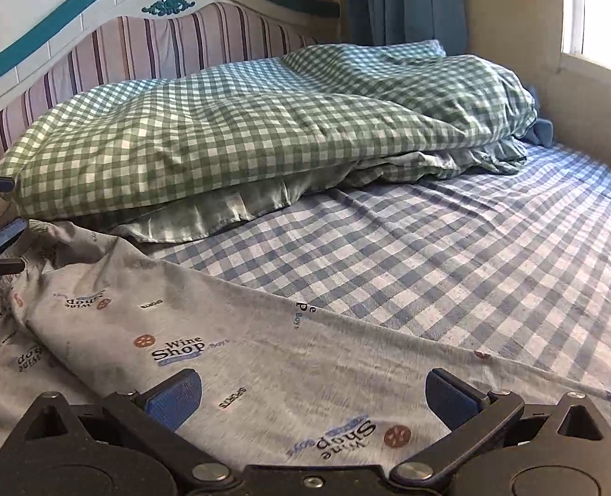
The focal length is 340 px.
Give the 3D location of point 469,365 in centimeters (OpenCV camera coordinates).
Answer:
(12.5, 8.7, 23.2)

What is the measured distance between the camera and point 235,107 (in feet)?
1.53

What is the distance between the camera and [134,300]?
0.998ft

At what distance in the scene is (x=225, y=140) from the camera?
40.1 centimetres

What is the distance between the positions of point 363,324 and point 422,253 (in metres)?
0.12

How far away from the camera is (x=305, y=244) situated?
379 mm

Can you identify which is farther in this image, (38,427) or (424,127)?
(424,127)

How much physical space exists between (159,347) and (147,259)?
147mm

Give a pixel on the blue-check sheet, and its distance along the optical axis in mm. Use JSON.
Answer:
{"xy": [471, 256], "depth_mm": 350}

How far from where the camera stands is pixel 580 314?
10.27 inches

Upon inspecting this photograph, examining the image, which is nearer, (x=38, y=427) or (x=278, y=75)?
(x=38, y=427)

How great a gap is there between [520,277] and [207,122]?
44.5 centimetres

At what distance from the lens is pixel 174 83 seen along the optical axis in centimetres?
56.1

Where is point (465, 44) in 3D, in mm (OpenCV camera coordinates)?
(520, -698, 927)

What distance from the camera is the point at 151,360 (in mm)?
218

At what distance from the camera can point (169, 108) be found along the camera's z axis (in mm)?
488

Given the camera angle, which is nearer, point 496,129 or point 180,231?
point 180,231

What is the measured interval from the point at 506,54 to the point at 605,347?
3.286 feet
